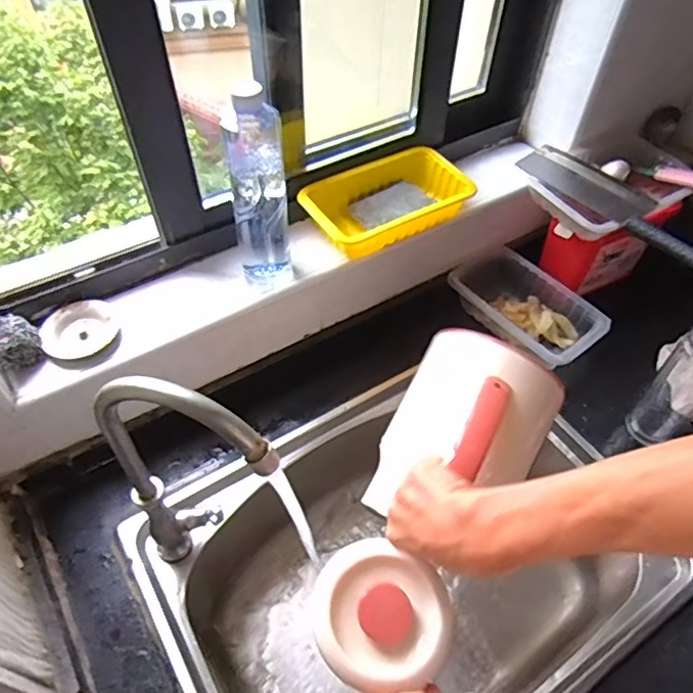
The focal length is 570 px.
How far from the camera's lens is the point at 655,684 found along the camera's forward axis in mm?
575

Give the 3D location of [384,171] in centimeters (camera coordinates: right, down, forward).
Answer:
(5.4, -24.5, 80.3)

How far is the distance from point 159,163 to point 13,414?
301 mm

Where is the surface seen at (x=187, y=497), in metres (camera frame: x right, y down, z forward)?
(-0.187, 0.177, 0.675)

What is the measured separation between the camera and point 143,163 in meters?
0.602

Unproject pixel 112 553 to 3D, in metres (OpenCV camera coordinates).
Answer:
(-0.262, 0.233, 0.645)

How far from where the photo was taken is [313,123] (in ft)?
6.035

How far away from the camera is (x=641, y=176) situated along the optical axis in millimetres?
814

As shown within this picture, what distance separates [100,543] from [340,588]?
308mm

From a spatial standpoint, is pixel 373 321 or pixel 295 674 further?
pixel 373 321

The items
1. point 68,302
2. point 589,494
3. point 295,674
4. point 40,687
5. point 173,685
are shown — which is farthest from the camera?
point 295,674

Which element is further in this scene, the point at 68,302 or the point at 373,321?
the point at 373,321

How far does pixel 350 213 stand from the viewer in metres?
0.767

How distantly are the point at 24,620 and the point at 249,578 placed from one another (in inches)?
12.32

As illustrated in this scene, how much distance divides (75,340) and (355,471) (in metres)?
0.454

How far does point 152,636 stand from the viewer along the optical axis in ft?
1.942

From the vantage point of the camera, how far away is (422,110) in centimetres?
77.9

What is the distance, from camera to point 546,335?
33.26 inches

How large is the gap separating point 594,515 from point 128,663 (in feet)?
1.589

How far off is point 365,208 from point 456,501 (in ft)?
1.471

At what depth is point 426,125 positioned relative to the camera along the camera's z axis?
791mm

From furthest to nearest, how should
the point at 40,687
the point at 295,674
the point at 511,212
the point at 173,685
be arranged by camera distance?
the point at 511,212
the point at 295,674
the point at 173,685
the point at 40,687

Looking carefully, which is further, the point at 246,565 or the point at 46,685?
the point at 246,565
